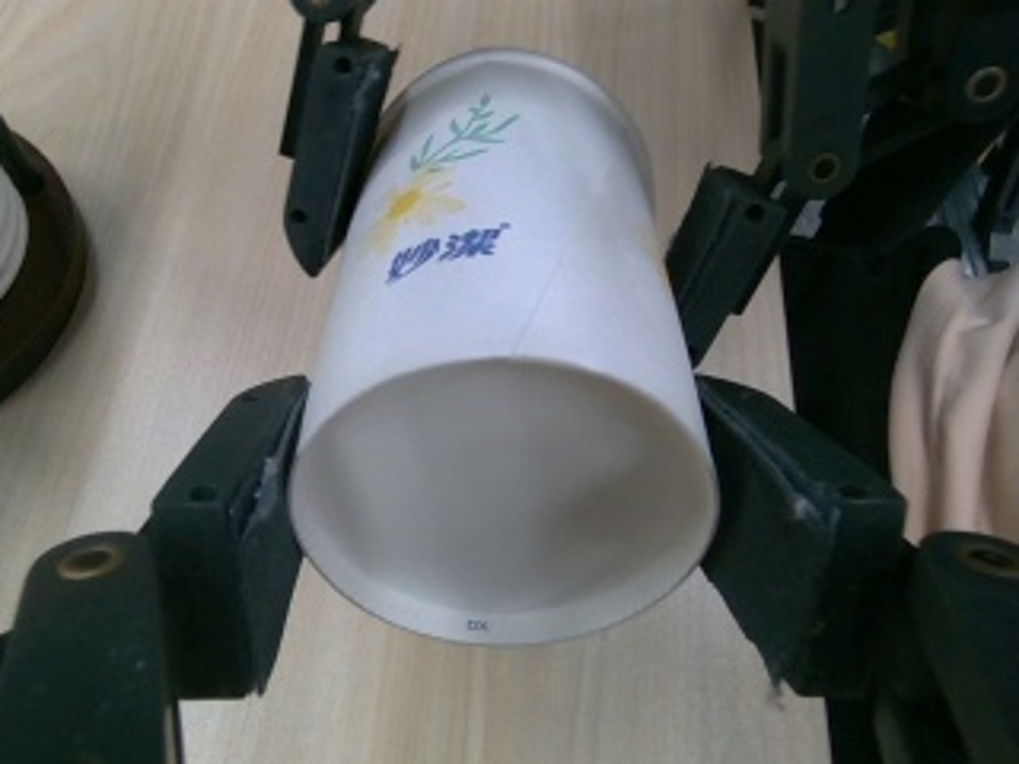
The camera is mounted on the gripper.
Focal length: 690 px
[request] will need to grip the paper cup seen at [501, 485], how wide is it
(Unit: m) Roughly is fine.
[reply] approx. 0.04 metres
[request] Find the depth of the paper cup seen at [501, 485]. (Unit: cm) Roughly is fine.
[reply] approx. 7 centimetres
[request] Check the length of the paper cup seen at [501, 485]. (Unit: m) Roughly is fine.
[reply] approx. 0.09 metres
